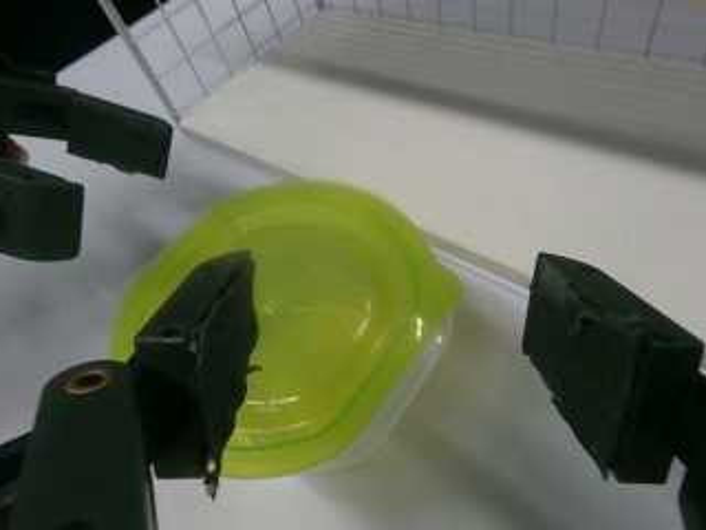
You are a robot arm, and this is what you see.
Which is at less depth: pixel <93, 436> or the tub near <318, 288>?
Pixel <93, 436> is nearer.
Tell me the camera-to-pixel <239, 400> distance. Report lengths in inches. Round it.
Approximately 3 inches.
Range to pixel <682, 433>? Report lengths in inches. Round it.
Estimated at 3 inches.
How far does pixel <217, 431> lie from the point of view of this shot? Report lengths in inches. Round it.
Maybe 3 inches.
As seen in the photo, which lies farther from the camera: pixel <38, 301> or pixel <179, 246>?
Farther: pixel <38, 301>
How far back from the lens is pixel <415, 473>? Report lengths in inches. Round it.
About 7 inches from the camera.
